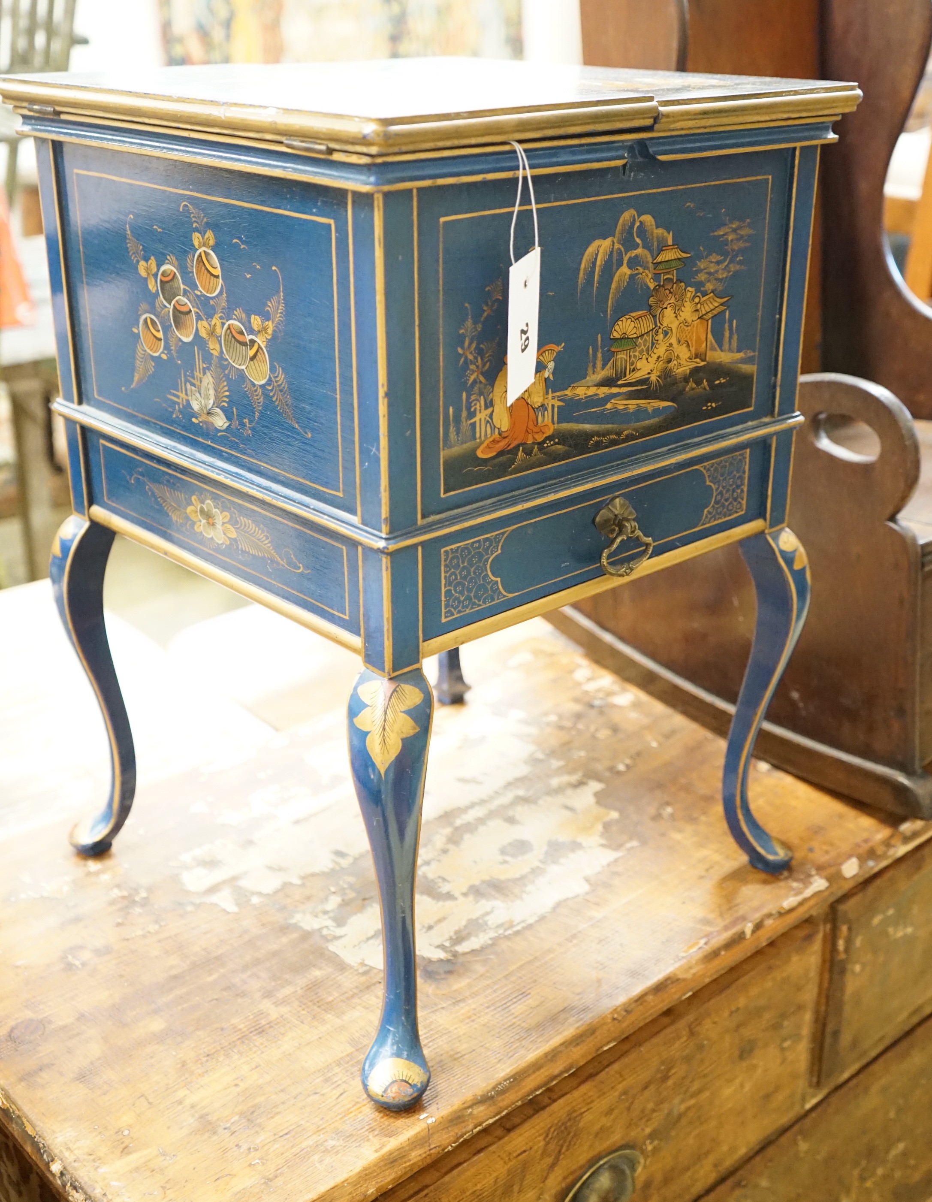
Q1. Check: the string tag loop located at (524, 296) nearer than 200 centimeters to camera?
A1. yep

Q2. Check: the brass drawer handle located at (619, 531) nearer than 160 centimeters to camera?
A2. yep

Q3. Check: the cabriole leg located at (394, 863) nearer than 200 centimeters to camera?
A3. yep

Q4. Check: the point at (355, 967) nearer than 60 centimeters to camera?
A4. nope

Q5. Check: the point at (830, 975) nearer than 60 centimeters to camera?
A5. nope

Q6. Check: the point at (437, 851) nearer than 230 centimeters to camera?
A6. yep

